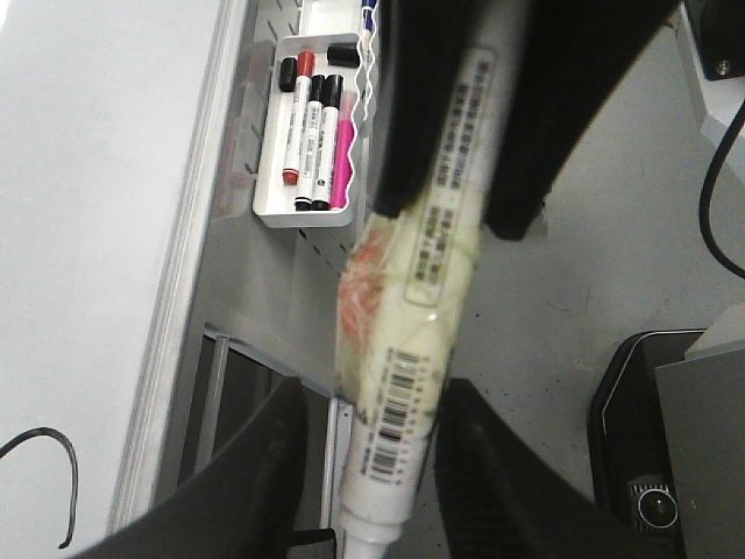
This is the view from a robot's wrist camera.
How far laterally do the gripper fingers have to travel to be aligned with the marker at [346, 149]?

1.8 cm to the left

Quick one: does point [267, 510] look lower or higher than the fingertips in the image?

lower

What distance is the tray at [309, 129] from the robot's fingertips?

approximately 43.0 cm

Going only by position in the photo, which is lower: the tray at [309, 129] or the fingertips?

the fingertips

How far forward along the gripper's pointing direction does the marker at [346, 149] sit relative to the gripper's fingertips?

approximately 40.6 cm

